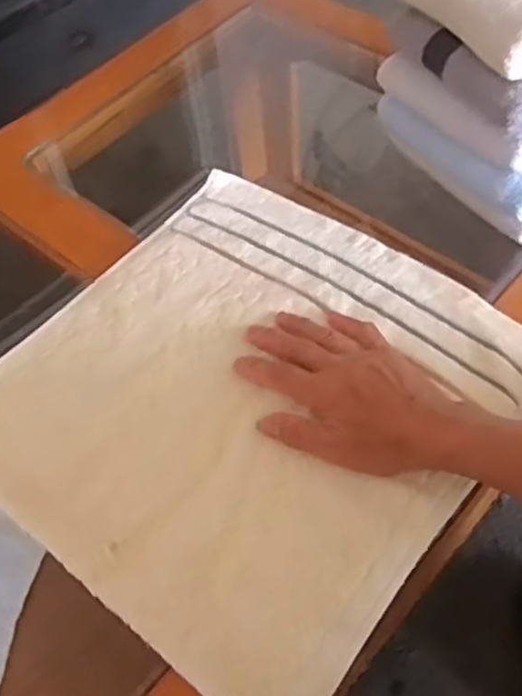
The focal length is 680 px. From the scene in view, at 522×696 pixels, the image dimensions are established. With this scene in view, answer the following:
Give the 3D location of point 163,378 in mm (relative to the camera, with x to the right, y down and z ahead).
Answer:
(-72, 24, 504)

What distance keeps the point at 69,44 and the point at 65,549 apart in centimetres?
128.2

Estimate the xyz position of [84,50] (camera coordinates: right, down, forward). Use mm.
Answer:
(-363, -603, 1479)

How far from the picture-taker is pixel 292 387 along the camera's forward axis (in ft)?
1.587

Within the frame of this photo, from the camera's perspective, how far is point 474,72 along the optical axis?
50.8 cm

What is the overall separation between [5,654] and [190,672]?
0.119m

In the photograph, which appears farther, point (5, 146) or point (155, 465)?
point (5, 146)

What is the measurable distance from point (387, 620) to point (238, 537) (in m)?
0.358

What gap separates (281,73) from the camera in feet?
3.165

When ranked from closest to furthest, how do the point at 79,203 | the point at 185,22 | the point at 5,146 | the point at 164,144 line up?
the point at 79,203 → the point at 5,146 → the point at 185,22 → the point at 164,144

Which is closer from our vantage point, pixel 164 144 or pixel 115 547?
pixel 115 547

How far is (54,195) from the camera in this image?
25.92 inches

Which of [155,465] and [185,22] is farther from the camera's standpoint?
[185,22]

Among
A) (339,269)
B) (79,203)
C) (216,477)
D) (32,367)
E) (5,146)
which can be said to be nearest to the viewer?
(216,477)

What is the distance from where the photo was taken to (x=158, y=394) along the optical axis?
49.6 cm

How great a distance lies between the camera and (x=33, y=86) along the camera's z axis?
1.445 meters

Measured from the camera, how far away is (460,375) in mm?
486

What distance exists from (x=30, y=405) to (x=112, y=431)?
0.203ft

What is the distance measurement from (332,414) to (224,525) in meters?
0.102

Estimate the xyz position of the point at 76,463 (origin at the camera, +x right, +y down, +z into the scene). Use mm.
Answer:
(-127, 80, 459)

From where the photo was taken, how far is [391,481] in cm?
43.7

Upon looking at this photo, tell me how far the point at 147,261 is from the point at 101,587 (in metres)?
0.273

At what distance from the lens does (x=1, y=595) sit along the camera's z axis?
1.384 feet
